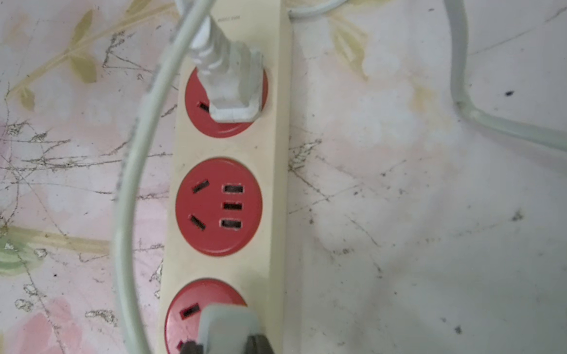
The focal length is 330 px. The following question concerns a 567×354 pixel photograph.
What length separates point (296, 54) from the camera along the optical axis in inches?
6.50

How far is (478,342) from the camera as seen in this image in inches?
5.38

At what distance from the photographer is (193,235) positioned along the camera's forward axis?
128 mm

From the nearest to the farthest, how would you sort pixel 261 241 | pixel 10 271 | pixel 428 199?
pixel 261 241 < pixel 428 199 < pixel 10 271

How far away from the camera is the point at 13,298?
0.173 meters

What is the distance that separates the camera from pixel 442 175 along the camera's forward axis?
14.7 centimetres

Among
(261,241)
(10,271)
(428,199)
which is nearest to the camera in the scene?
(261,241)

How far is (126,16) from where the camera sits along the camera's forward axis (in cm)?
18.8

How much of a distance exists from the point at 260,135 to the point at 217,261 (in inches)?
1.96

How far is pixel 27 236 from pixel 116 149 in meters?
0.079

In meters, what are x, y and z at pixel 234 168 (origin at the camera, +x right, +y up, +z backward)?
(-0.021, 0.003, -0.130)

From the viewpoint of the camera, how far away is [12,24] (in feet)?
0.681

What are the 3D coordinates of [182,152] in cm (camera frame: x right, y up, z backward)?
(-4.5, 1.0, -13.7)

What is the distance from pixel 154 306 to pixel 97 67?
0.140 metres

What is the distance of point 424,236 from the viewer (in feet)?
0.474

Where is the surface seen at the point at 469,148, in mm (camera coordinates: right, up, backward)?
(71, 11, -147)

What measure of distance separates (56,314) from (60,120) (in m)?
0.110

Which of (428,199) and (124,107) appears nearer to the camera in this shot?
(428,199)

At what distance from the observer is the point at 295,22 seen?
168 mm

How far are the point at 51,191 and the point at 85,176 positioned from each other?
2.7cm

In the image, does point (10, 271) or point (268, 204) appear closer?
point (268, 204)

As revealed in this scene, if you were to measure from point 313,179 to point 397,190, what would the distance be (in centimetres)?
3.4

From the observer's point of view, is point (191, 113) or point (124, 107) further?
point (124, 107)
